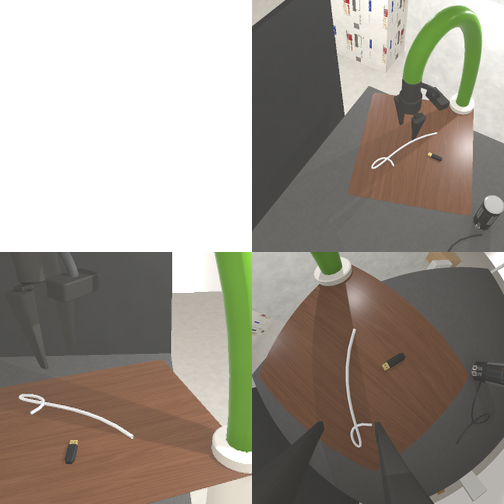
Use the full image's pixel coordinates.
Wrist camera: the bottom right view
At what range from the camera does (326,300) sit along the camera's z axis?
0.204 m

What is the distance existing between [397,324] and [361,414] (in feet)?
0.670

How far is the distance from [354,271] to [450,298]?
250mm

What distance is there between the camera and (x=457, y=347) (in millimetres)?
245

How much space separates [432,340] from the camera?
0.237 m

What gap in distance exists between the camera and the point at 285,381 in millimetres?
221

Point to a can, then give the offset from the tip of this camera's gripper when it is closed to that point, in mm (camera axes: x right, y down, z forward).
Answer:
(496,374), offset (294, -64, 44)

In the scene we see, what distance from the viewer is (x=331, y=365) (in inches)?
8.92

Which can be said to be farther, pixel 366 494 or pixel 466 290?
pixel 366 494

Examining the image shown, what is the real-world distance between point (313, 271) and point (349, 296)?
1.260 ft

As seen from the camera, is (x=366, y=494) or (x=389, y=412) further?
(x=366, y=494)

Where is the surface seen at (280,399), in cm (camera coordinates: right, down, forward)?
(-24.3, 5.4, 22.5)

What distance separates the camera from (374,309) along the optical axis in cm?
21.7

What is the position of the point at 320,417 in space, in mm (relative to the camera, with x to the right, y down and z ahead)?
(-129, 91, 240)

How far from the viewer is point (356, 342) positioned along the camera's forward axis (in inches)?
8.83

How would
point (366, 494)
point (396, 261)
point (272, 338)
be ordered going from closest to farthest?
point (366, 494) → point (396, 261) → point (272, 338)

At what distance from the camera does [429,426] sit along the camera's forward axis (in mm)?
267

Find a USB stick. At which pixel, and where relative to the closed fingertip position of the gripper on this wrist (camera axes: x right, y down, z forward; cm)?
(394, 361), offset (6.4, -8.7, 10.0)

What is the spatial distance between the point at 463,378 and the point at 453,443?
208 mm
